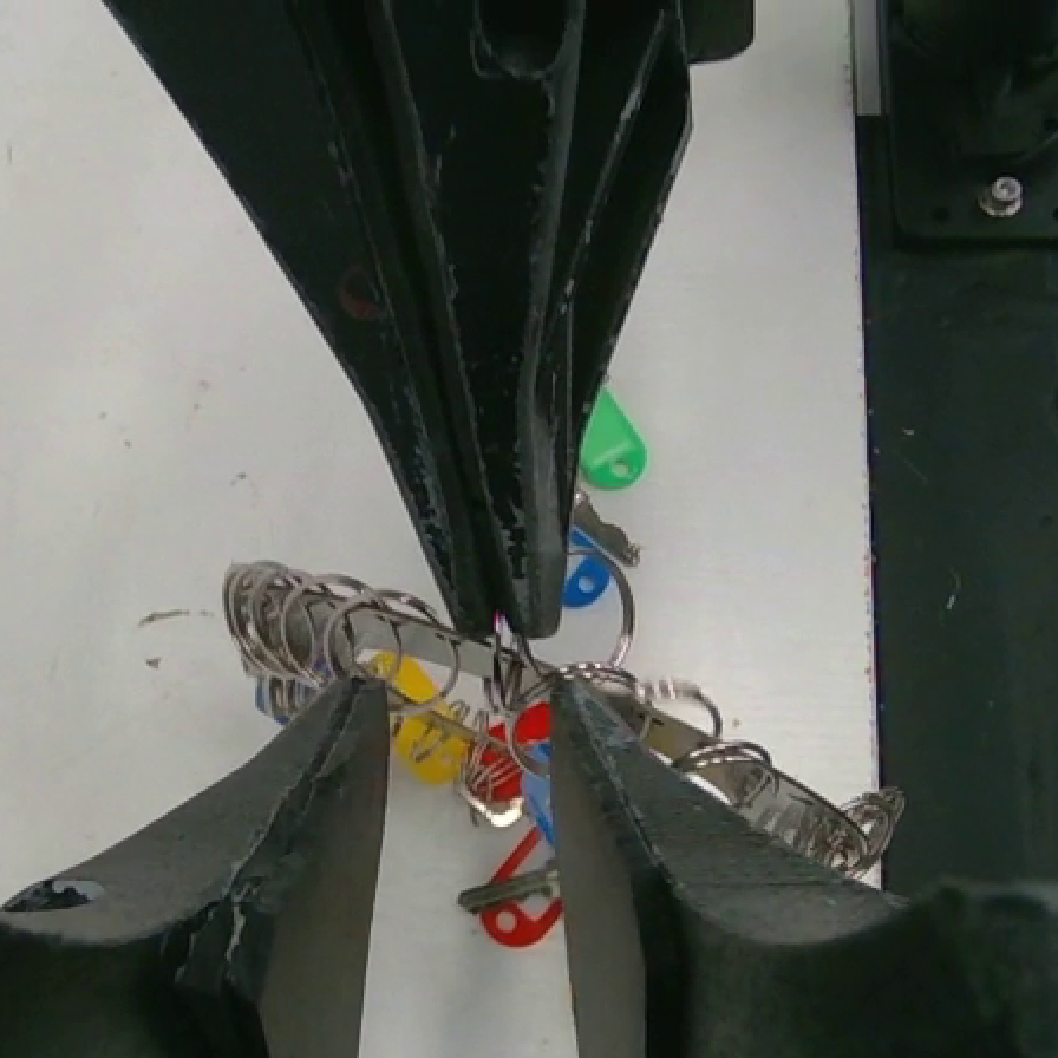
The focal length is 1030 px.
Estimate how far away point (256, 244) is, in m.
0.404
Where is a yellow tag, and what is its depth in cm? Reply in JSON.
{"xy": [428, 749], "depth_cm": 31.3}
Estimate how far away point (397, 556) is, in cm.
34.9
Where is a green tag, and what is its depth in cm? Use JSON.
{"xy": [610, 454], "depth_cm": 34.9}
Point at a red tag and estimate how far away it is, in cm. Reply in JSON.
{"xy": [513, 926], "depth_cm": 29.9}
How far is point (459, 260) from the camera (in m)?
0.108
